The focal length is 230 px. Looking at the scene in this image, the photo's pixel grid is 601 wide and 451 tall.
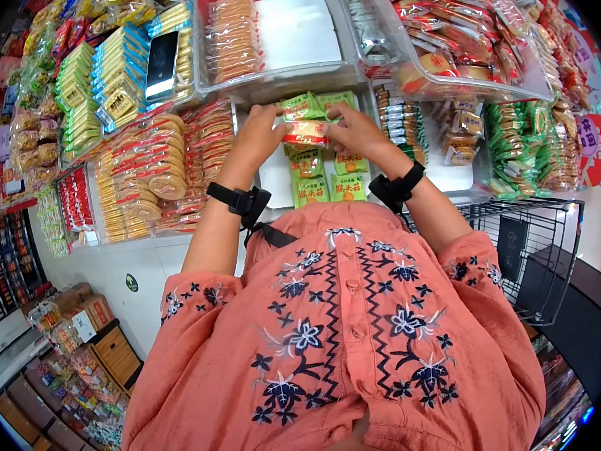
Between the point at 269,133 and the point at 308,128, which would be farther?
the point at 308,128

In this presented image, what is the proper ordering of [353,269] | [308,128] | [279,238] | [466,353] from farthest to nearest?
[308,128] > [279,238] > [353,269] > [466,353]

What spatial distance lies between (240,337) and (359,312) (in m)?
0.10

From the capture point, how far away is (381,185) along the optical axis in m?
0.38

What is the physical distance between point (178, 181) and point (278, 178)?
0.761 ft

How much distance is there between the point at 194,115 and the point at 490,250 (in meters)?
0.62

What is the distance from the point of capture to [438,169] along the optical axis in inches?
19.52

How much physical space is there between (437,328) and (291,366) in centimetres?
11.4

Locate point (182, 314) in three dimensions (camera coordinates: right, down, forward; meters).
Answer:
(-0.142, 0.109, 0.239)

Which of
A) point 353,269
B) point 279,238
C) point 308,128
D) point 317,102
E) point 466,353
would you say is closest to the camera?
point 466,353

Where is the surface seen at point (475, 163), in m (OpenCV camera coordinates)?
(0.505, -0.175, 0.504)

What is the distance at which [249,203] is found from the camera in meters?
0.36

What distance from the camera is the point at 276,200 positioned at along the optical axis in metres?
0.55

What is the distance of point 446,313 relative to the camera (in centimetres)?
15.3

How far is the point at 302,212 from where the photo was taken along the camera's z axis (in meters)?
0.36

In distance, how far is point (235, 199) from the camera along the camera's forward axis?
326 millimetres

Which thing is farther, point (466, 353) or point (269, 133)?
point (269, 133)

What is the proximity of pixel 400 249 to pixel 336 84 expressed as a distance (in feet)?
1.36

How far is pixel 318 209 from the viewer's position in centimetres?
36.0

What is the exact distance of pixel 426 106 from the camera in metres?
0.46

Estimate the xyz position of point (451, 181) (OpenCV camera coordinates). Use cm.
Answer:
(39.2, -11.1, 49.8)

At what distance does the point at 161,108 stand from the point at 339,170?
398mm

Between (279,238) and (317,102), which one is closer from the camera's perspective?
(279,238)
